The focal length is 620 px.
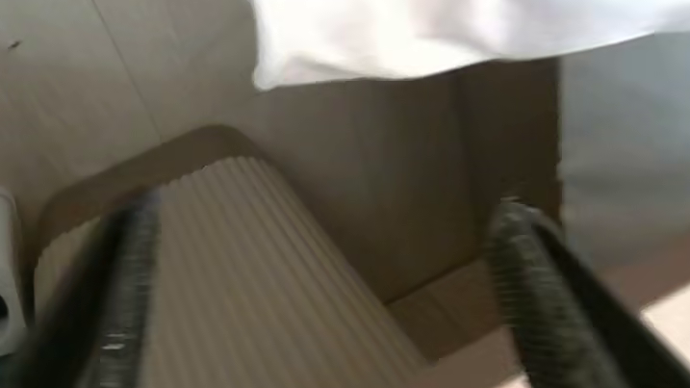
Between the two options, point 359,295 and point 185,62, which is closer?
point 359,295

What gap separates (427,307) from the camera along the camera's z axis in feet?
2.78

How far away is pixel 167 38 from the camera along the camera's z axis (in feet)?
1.97

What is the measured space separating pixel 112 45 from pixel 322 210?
1.013 feet

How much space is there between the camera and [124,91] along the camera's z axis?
0.60 m

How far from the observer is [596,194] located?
36.1 cm

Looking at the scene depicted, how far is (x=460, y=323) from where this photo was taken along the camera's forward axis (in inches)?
32.29

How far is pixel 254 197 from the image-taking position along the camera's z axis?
516 millimetres

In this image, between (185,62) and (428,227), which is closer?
(185,62)

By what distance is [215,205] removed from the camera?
1.686ft

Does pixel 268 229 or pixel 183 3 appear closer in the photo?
pixel 268 229

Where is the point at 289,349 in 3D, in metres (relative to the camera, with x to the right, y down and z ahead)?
(-0.035, 0.096, 0.379)

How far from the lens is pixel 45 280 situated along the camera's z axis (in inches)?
20.27

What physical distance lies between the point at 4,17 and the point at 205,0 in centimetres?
18.0

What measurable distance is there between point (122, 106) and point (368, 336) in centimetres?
37.0

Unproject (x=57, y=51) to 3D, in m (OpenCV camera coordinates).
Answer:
(-0.265, -0.131, 0.562)

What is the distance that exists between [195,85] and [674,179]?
1.512 feet
